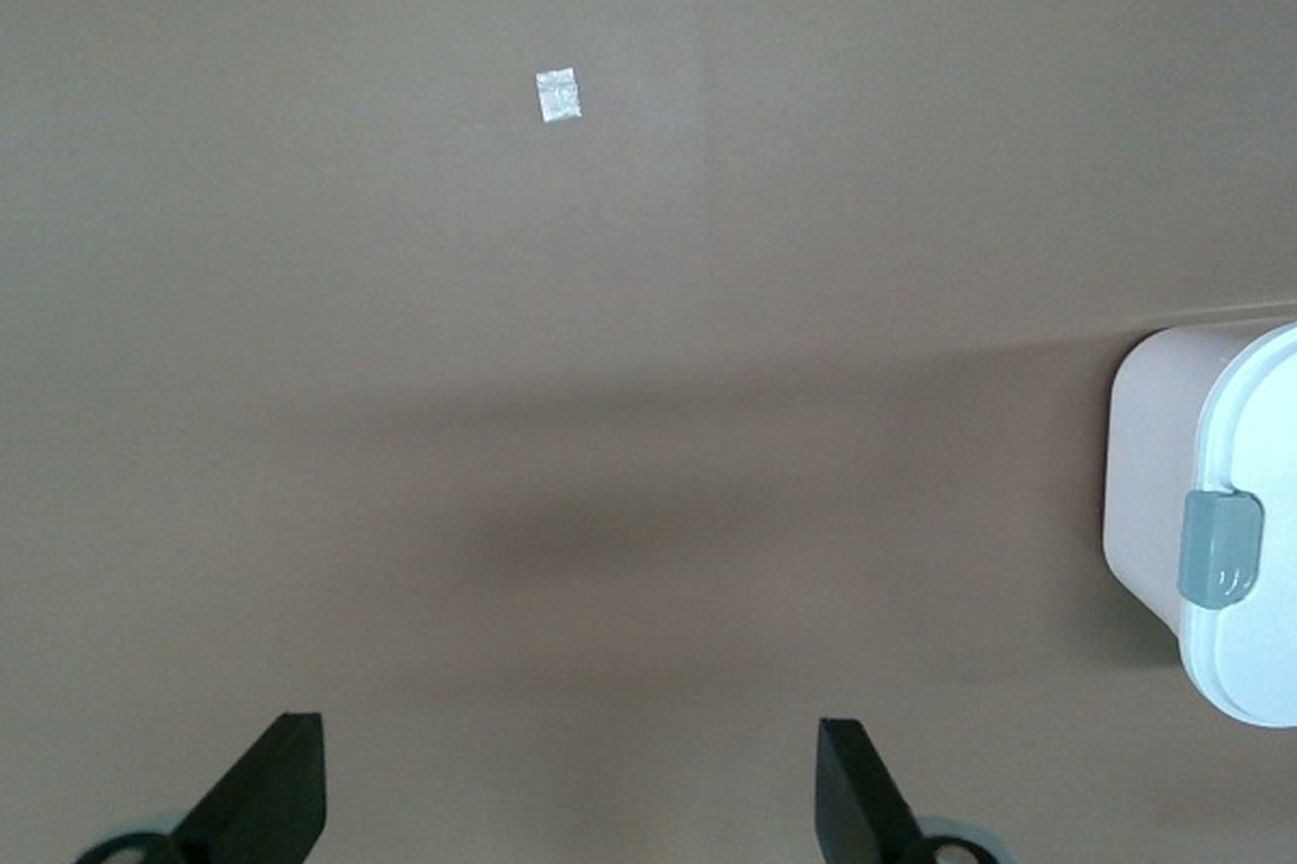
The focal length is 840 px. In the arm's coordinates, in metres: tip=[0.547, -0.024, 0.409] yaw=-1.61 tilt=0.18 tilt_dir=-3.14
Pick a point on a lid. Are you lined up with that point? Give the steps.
Lid: at (1246, 541)
Where the gripper would land: (606, 354)
Offset right in the picture: about 0.342 m
Offset up in the picture: about -0.083 m
Picture right, in the arm's axes = (cos(yaw), sin(yaw)) = (cos(-1.61), sin(-1.61)) = (-0.039, -0.999)
Picture up, in the arm's axes = (-sin(yaw), cos(yaw)) = (0.999, -0.039)
Move = offset right * picture right + offset up * picture up = 0.342 * (-0.039, -0.999) + (-0.083) * (0.999, -0.039) = (-0.096, -0.338) m
Goal = tip + move = (0.547, -0.024) + (-0.096, -0.338) = (0.451, -0.362) m
Distance to move = sqrt((-0.096)^2 + (-0.338)^2) = 0.351 m
Lined up (within 0.02 m)? 0.351 >= 0.02, so no
